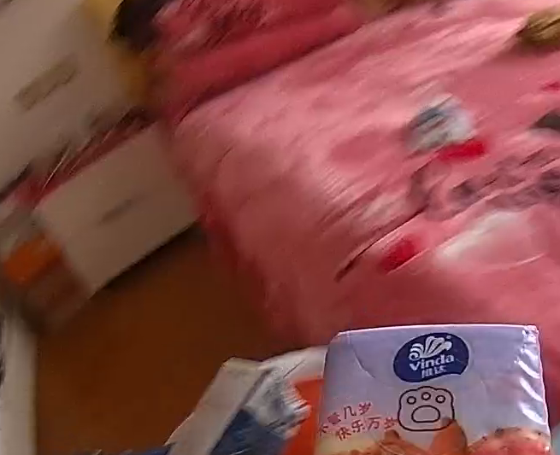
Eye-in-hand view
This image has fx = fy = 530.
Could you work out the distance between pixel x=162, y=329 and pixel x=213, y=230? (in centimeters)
44.6
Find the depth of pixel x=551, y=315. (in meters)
0.365
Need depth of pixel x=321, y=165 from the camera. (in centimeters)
82.4
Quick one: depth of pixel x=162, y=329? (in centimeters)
155.4
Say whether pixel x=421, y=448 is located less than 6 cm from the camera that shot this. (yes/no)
No
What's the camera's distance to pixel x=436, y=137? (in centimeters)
74.2
